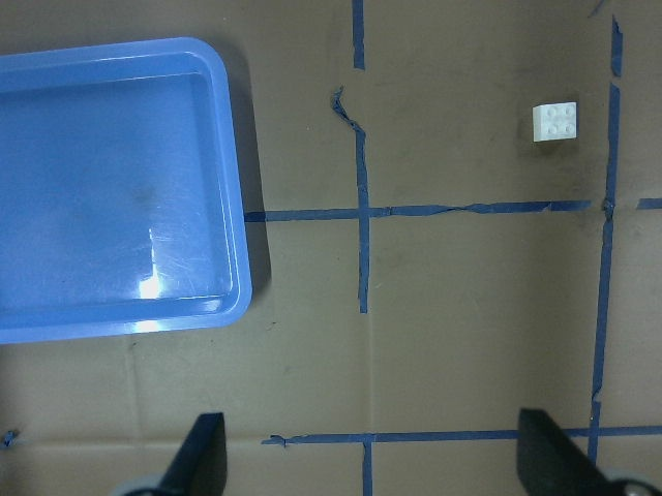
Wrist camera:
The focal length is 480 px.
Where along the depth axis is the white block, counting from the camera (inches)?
17.0 inches

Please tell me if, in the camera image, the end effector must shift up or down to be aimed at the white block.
Up

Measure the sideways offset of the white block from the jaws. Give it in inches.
7.3 inches to the right

